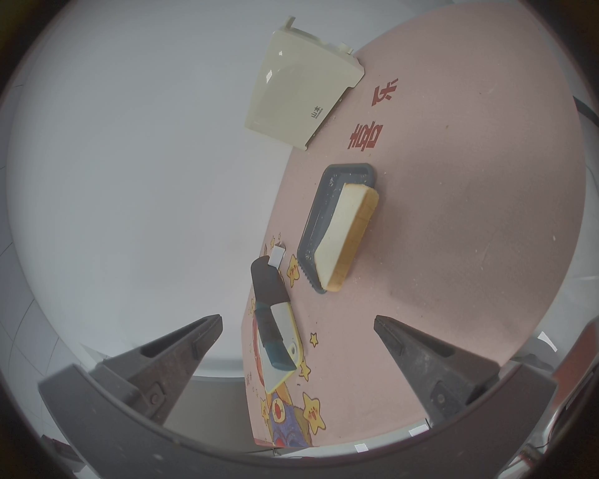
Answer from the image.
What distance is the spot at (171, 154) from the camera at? ~392 mm.
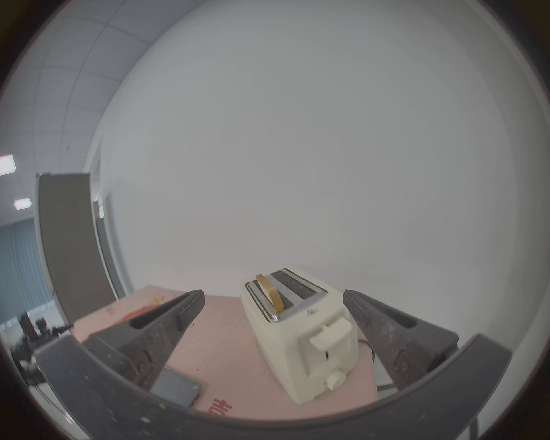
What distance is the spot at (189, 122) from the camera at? ~475 mm.
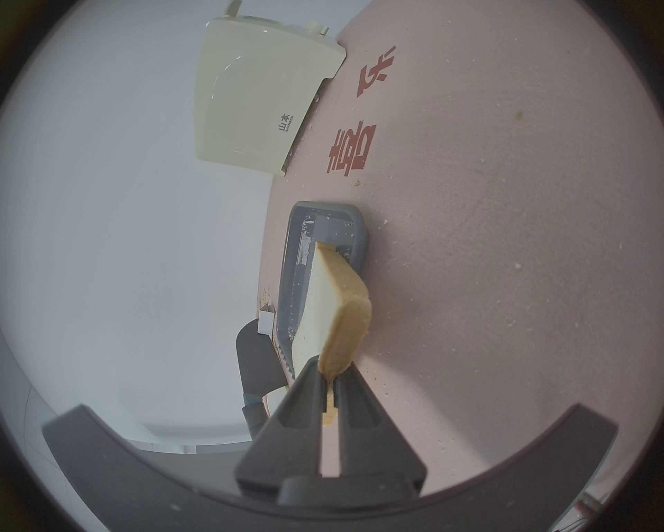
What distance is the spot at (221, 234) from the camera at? ~427 mm.
